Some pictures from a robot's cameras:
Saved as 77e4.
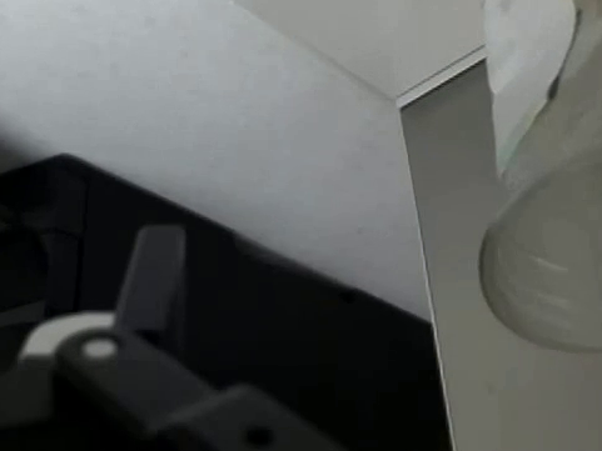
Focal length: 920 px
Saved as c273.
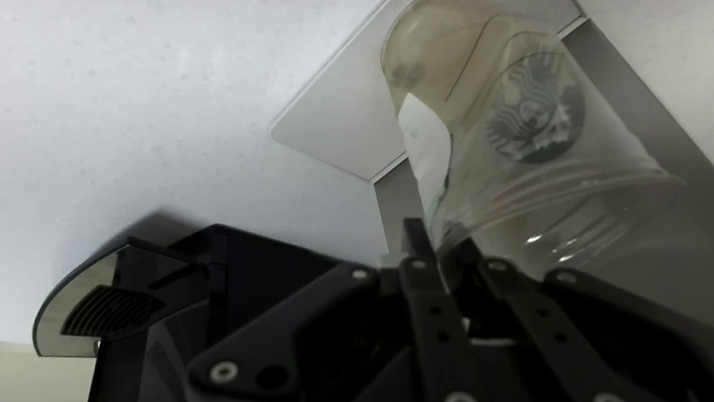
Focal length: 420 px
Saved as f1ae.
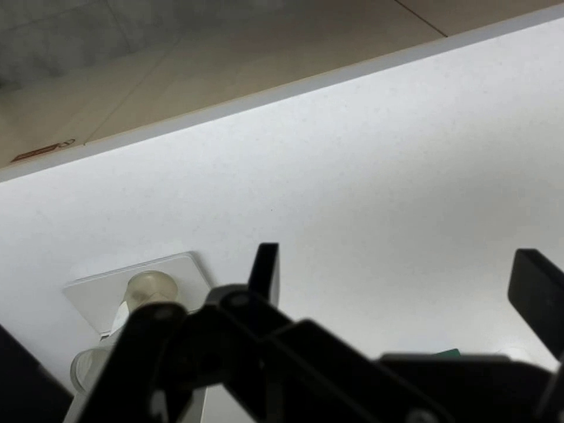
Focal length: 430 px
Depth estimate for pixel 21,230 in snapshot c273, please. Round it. 35 cm
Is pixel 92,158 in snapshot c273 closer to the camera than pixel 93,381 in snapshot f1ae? yes
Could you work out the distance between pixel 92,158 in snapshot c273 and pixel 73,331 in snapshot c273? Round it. 23 cm
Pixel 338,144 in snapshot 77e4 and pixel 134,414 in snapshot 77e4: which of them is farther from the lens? pixel 338,144 in snapshot 77e4
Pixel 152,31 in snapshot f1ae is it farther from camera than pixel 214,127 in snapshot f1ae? yes
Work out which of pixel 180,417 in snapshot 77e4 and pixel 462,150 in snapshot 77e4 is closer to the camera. pixel 180,417 in snapshot 77e4
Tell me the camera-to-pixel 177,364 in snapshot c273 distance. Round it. 34 cm
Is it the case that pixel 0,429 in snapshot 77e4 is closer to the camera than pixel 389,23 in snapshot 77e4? yes
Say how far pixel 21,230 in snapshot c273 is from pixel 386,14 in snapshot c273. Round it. 35 cm
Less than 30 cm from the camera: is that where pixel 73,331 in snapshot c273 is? no
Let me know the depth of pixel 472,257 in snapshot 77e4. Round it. 31 cm
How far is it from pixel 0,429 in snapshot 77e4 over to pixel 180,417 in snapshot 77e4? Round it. 3 cm
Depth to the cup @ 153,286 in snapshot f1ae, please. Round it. 55 cm
